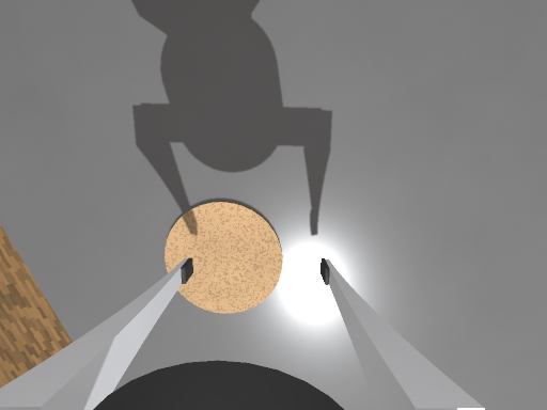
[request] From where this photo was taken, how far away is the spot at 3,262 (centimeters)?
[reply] 103.6 centimeters
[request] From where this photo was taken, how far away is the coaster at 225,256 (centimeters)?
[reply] 20.0 centimeters
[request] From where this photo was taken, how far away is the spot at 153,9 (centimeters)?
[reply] 17.3 centimeters
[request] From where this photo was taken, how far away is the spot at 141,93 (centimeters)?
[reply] 18.4 centimeters
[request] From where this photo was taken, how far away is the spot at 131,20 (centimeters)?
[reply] 17.5 centimeters
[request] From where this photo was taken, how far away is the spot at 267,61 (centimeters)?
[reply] 17.6 centimeters
